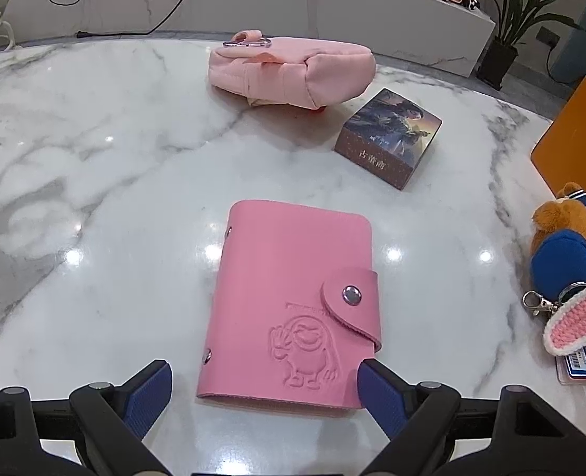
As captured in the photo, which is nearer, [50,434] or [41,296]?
[50,434]

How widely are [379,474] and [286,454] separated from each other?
10.5 centimetres

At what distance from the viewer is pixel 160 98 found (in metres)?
0.279

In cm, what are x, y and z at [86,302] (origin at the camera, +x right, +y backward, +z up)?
(-10.0, -17.0, -3.0)

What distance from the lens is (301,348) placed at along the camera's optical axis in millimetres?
160

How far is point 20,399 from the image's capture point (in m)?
0.073

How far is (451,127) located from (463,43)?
1.370 meters

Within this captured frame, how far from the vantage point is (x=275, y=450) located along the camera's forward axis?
15.0 cm

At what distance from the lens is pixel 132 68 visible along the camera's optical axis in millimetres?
300

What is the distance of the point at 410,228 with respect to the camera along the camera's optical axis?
0.821 feet

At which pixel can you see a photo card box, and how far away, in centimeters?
(389,136), 26.7 centimeters

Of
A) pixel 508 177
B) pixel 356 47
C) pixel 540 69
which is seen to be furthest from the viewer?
pixel 540 69

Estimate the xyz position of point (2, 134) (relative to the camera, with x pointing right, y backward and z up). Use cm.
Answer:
(-21.1, -22.5, 8.3)

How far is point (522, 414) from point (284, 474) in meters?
0.107

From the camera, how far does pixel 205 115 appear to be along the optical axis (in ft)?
0.903

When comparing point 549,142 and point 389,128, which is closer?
point 389,128

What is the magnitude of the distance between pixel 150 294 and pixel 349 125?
17.2 centimetres

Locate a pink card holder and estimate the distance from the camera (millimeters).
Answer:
(291, 301), 173 millimeters

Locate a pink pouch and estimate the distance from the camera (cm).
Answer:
(291, 72), 22.6 cm

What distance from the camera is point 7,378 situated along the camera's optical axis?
13.6cm
